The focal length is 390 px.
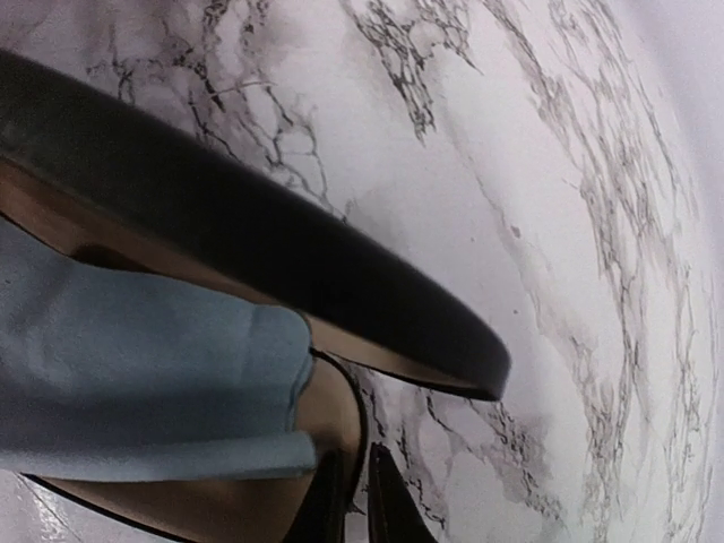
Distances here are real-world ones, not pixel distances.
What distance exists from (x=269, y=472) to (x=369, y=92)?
0.129m

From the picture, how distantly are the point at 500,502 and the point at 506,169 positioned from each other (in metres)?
0.144

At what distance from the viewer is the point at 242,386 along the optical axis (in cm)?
9.0

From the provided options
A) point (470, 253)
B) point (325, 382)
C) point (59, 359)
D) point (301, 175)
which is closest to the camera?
point (59, 359)

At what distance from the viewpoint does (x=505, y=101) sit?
0.540 ft

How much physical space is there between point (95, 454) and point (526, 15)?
0.933 feet

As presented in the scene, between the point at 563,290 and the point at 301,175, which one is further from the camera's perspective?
the point at 563,290

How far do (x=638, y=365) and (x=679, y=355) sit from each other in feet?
0.243

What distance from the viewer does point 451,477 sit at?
130 mm

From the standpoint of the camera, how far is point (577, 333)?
16.4cm

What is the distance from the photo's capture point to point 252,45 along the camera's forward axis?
12.2cm

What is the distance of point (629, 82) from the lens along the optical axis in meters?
0.233

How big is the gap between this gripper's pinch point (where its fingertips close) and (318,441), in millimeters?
12

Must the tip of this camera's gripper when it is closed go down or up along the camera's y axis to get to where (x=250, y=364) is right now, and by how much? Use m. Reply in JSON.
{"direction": "up", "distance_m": 0.028}

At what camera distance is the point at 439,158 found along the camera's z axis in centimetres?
14.4

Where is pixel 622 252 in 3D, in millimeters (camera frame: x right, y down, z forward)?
(156, -9, 189)

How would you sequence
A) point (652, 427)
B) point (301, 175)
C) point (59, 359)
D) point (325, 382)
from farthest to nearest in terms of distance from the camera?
point (652, 427), point (301, 175), point (325, 382), point (59, 359)

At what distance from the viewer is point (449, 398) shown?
133 mm

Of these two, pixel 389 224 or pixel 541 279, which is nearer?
pixel 389 224

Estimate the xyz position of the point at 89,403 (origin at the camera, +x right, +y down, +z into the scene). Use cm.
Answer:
(-6.3, 3.2, 7.6)

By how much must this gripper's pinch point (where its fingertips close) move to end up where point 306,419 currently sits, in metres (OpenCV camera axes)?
(-0.013, -0.013, 0.003)

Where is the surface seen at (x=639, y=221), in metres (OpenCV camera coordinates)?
(0.184, -0.031, 0.202)

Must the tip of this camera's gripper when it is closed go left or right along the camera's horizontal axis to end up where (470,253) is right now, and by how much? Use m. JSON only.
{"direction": "right", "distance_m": 0.043}

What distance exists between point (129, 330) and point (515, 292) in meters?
0.138

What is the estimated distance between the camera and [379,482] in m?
0.074

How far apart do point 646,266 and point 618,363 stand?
0.233 ft

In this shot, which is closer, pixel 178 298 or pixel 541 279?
pixel 178 298
